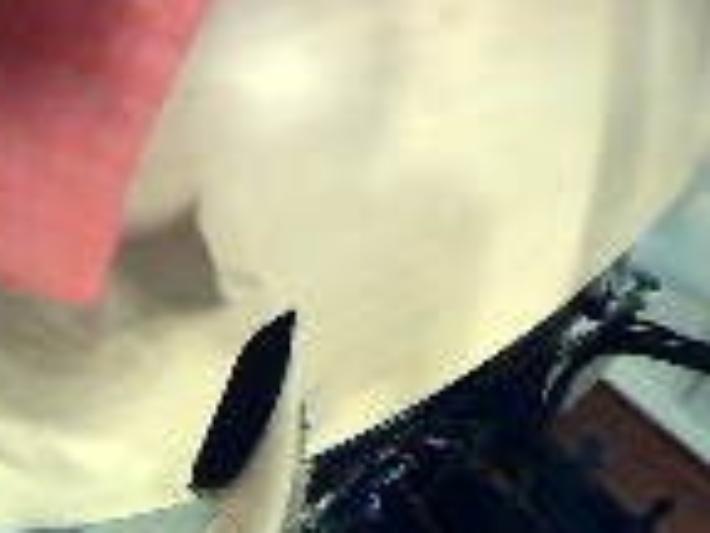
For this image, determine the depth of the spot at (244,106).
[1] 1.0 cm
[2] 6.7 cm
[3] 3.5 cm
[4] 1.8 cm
[2] 6.7 cm
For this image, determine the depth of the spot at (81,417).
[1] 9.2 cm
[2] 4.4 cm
[1] 9.2 cm
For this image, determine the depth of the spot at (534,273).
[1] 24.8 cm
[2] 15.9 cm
[2] 15.9 cm
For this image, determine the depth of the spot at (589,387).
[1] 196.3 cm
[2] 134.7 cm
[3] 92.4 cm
[2] 134.7 cm
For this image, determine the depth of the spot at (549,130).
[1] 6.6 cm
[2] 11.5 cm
[2] 11.5 cm
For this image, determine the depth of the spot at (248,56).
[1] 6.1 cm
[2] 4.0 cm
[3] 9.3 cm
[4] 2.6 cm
[1] 6.1 cm
